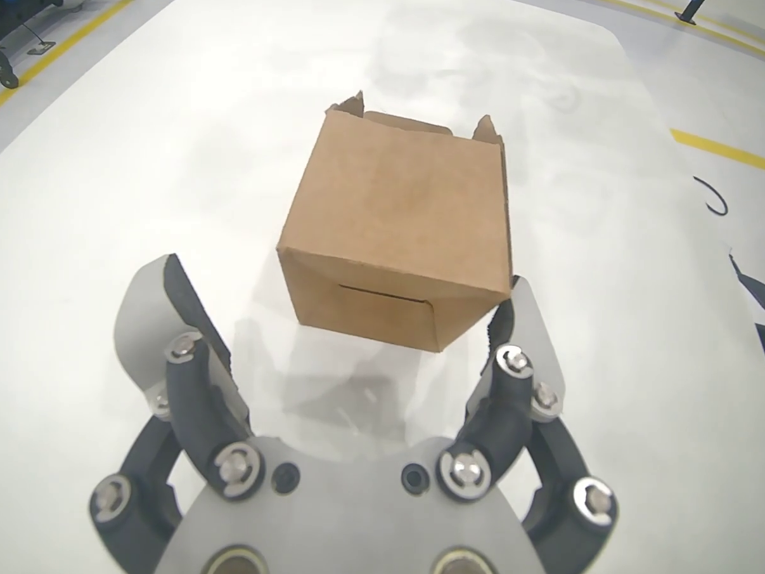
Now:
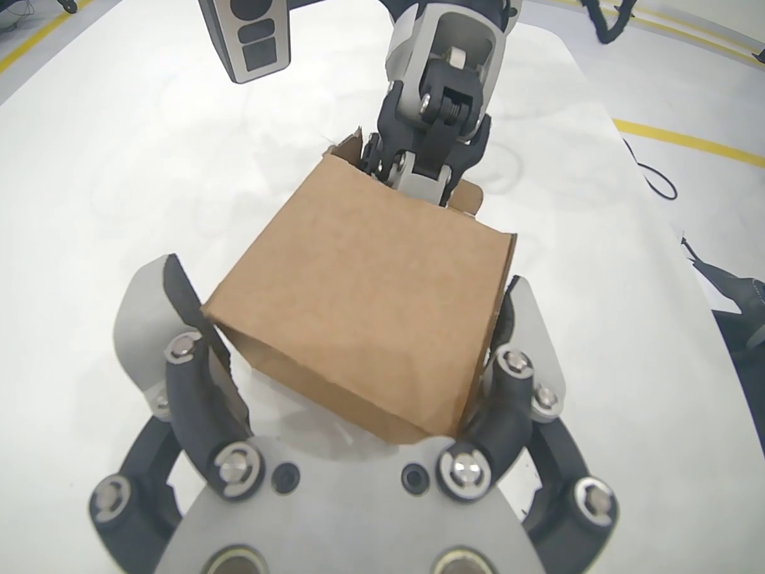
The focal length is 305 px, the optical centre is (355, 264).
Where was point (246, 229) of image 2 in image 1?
hidden
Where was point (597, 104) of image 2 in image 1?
[645, 99]
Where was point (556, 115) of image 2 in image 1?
[603, 105]
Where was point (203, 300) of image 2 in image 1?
[270, 235]
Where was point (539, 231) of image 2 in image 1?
[577, 207]
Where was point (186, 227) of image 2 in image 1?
[257, 176]
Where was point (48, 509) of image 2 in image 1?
[131, 387]
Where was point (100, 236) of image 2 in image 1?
[185, 178]
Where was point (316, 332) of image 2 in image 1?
[385, 230]
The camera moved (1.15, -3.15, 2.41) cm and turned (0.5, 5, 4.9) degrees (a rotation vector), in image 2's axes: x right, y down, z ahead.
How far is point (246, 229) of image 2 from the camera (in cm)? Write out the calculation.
Same point in image 1: hidden, so can't triangulate
Depth ≈ 19.6 cm
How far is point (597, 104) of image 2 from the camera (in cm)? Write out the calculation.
Same point in image 1: (645, 99)
Lens distortion: too large to triangulate
Depth ≈ 33.1 cm
